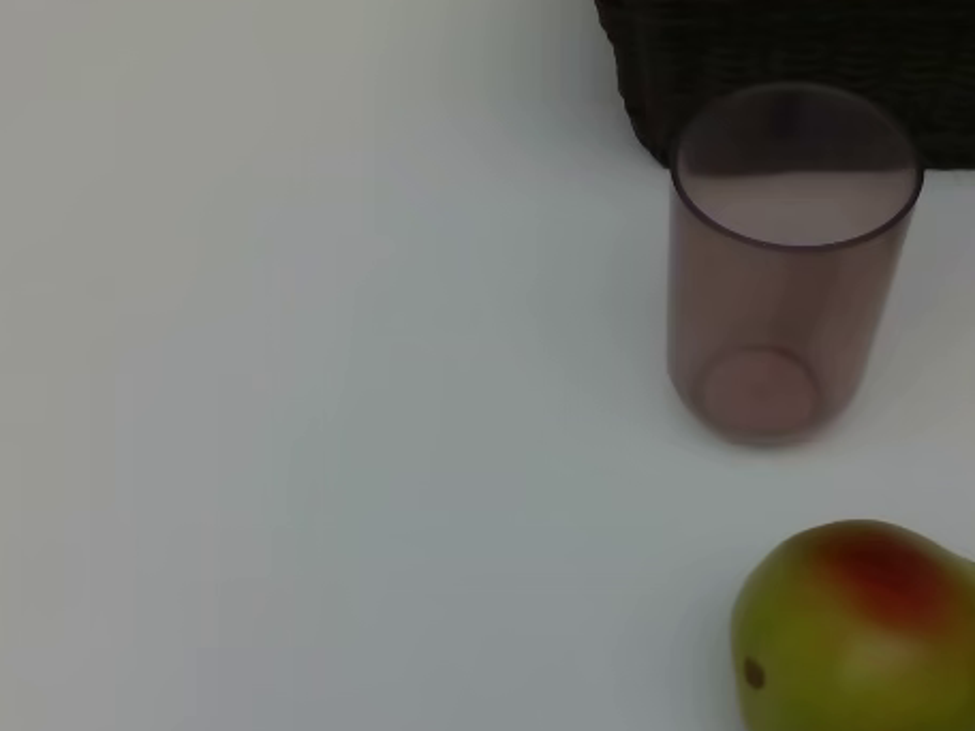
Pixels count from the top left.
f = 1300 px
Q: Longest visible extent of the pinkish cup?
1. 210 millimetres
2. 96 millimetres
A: 2
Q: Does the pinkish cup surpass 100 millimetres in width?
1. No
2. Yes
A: 1
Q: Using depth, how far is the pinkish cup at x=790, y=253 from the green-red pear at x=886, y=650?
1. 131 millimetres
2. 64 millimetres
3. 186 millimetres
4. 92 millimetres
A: 4
